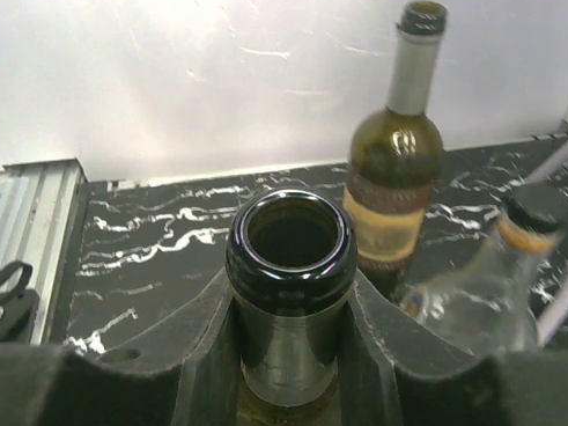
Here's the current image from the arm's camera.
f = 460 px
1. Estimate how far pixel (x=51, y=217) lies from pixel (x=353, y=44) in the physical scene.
roughly 42.9 cm
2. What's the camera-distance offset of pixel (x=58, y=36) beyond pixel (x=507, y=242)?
roughly 27.4 cm
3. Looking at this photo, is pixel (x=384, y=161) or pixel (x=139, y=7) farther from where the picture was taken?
pixel (x=139, y=7)
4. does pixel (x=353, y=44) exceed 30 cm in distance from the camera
yes
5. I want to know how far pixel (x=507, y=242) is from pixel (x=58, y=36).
roughly 49.9 cm
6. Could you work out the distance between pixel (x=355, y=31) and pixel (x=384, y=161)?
roughly 28.2 cm
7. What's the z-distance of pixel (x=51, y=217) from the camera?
roughly 56.1 cm
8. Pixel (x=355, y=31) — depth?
roughly 54.8 cm
